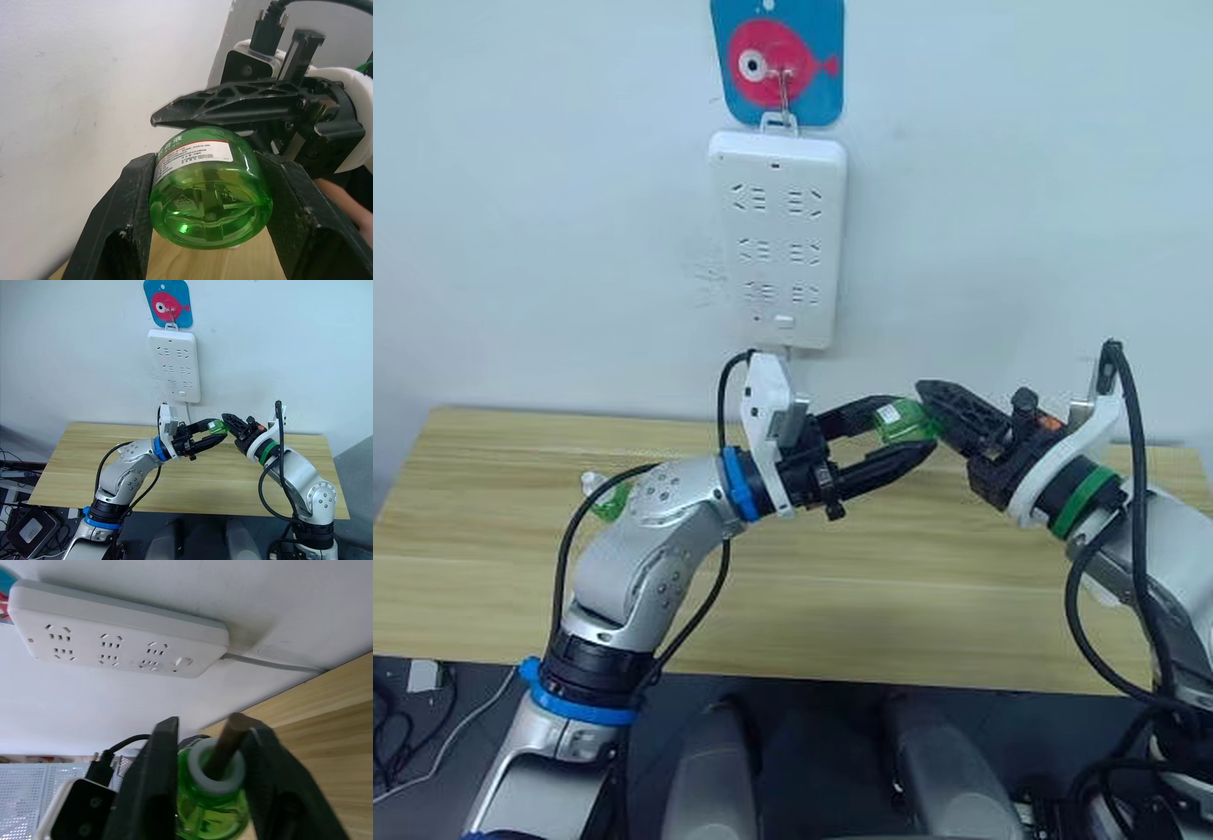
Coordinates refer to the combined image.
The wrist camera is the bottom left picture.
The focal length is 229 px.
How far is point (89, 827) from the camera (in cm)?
15.1
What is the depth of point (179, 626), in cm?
19.0
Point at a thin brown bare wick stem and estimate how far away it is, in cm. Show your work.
Position in the image: (224, 746)
Opposite edges: (211, 778), (243, 715)
Apparent span = √((243 − 211)² + (778 − 715)²) = 71 px
Real span ≈ 2.5 cm
Distance from the camera = focal length × real span ÷ apparent span = 229 × 2.5 ÷ 71 = 8.1 cm
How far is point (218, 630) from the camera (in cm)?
20.2
